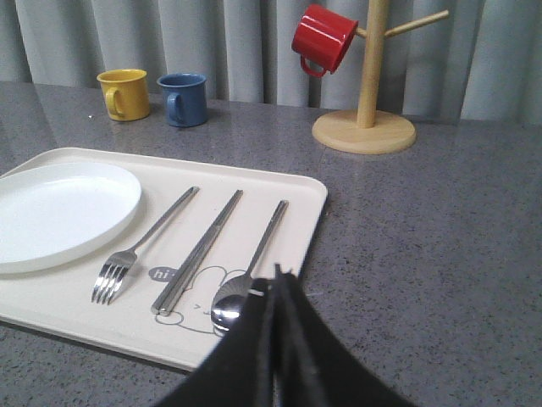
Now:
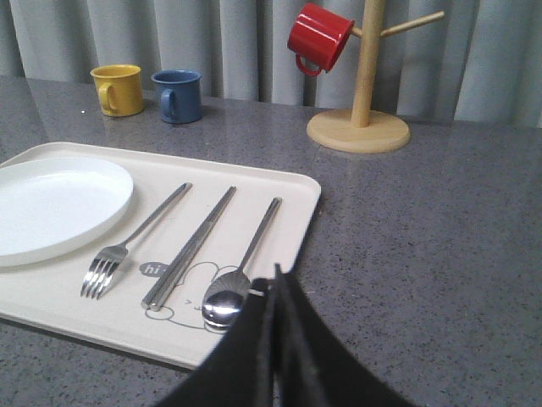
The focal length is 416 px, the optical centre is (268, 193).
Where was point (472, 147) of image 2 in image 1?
[478, 146]
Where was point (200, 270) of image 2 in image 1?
[208, 274]
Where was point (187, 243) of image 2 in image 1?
[195, 248]
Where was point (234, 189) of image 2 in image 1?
[240, 192]
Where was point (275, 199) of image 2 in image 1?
[282, 202]
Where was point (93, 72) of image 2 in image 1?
[99, 77]
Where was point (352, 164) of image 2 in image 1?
[358, 166]
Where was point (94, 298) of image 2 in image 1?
[105, 303]
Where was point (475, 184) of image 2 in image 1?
[482, 184]
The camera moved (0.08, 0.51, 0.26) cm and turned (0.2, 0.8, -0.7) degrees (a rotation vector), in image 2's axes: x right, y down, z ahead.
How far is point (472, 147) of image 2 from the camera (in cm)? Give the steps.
Same point in image 1: (478, 146)
Lens distortion: small
Corrected for the turn = (478, 146) rotated by (-0.2, -0.8, 0.7) degrees = (471, 150)
Parallax in y = 150 − 147 = 3 px, too small to triangulate
Depth ≈ 57.3 cm
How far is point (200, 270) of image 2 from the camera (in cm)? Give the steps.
Same point in image 1: (208, 274)
Lens distortion: small
Corrected for the turn = (208, 274) rotated by (-0.2, -0.8, 0.7) degrees = (201, 275)
Parallax in y = 275 − 270 = 5 px, too small to triangulate
Depth ≈ 35.6 cm
